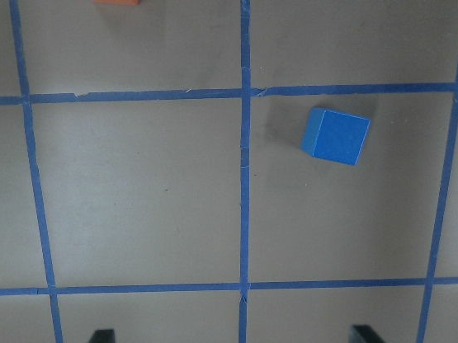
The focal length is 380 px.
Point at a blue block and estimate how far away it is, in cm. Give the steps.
Pixel: (336, 137)
Endpoints: (305, 129), (363, 142)
Size in the image = √((363 − 305)² + (142 − 129)²) = 59 px
Physical size ≈ 6.4 cm
Depth = focal length × physical size / size in the image = 380 × 6.4 / 59 = 41.2 cm
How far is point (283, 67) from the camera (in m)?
0.42
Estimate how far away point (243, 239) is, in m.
0.47
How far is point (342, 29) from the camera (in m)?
0.41
